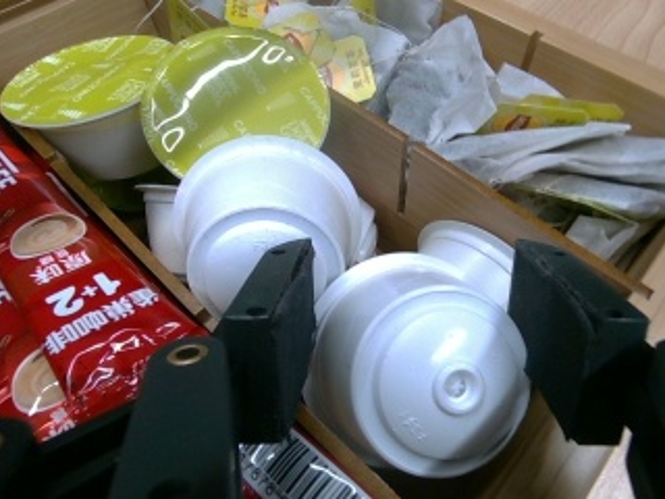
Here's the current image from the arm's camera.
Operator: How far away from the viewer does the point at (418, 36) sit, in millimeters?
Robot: Looks like 172 mm.
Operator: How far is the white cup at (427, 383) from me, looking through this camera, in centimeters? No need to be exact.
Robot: Its depth is about 8 cm.
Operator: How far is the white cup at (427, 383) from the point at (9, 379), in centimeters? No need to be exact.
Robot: About 8 cm apart.
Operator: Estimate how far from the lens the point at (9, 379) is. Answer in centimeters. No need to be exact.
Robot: It's 9 cm away.
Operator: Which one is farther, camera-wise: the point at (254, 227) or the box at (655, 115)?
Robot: My answer is the box at (655, 115).
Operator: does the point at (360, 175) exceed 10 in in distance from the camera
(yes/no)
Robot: no
